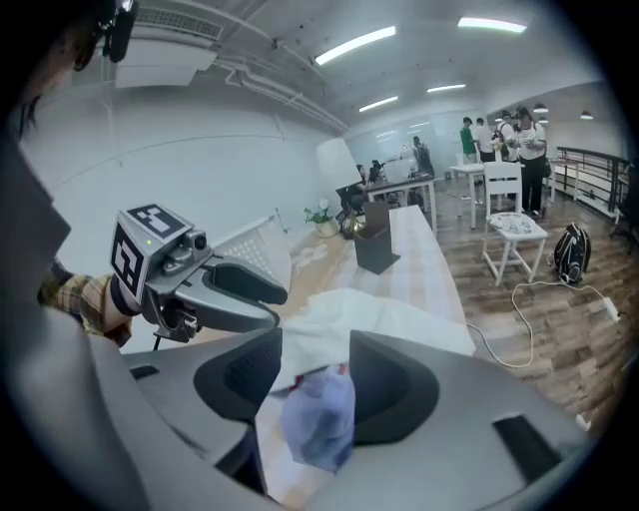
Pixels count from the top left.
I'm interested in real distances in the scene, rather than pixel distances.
Point column 393, row 234 and point column 443, row 214 are 2.4 metres apart.
The distance between the lens and point column 233, row 218 is 1.6 metres.
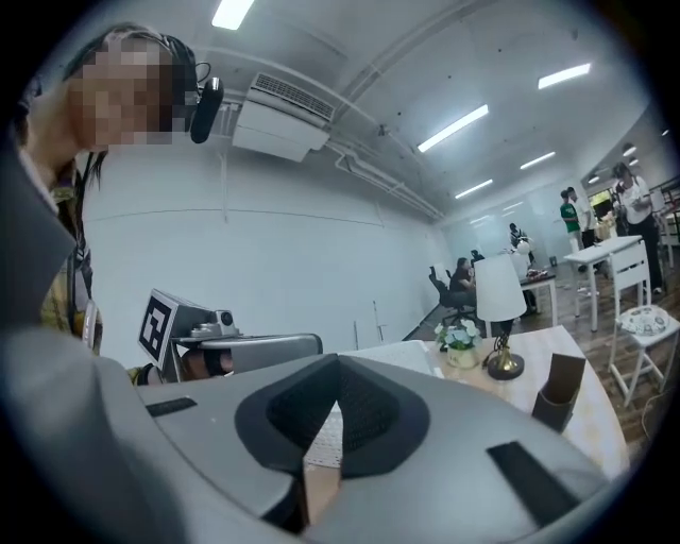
Point column 458, row 201 and point column 459, row 279 are 3.7 metres apart.
The distance between the lens and point column 426, row 296 is 3.3 metres.
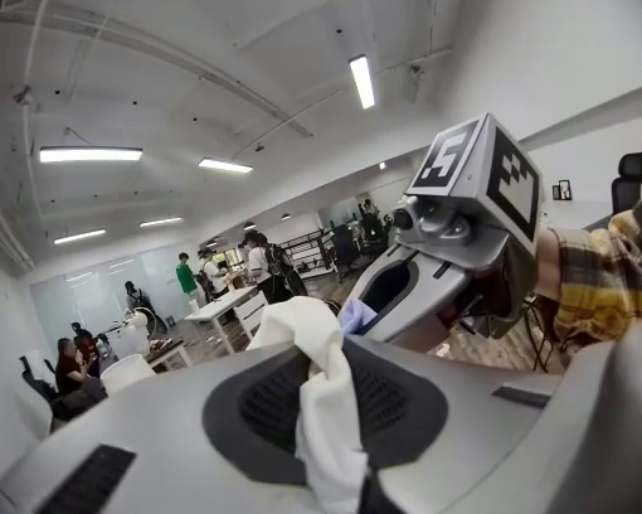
Point column 227, row 175 and point column 397, row 85 are 4.5 metres apart.
The distance between the lens and point column 208, row 180 is 4.4 metres.
